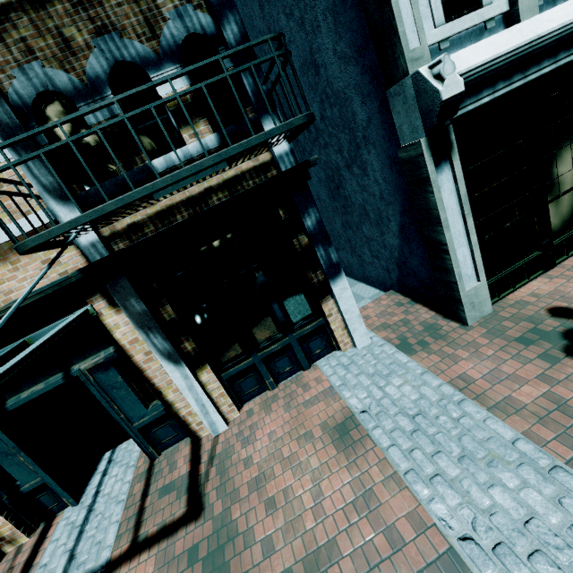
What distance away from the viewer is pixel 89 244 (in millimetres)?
3848

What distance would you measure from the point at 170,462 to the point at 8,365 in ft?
11.0

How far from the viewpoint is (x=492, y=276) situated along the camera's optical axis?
190 inches

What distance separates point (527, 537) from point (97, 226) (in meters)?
5.31

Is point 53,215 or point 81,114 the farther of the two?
point 53,215

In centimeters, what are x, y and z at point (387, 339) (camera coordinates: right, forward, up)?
(186, 530, -98)

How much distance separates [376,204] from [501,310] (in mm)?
2857

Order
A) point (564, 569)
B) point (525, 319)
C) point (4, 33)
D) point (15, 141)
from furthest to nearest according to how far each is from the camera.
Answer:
point (525, 319) → point (4, 33) → point (15, 141) → point (564, 569)

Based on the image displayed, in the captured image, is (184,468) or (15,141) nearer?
(15,141)

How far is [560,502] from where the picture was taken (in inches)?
94.9

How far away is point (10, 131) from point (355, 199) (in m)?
5.64

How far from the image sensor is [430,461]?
3127mm

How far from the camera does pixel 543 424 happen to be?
9.87ft

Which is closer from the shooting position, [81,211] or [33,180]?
[81,211]

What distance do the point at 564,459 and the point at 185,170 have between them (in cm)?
454

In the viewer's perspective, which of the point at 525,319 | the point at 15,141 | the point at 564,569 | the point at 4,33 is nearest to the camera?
the point at 564,569

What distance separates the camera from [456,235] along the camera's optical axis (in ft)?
14.1

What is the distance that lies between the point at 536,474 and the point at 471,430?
0.64 m

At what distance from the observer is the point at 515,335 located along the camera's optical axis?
4152mm

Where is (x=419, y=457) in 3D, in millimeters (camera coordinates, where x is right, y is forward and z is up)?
(1488, 3207, -1919)

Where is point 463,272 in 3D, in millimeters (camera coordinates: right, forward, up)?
(2770, 4488, 217)

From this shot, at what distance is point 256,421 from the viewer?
4.88 m

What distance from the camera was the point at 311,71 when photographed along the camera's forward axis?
5.51 metres
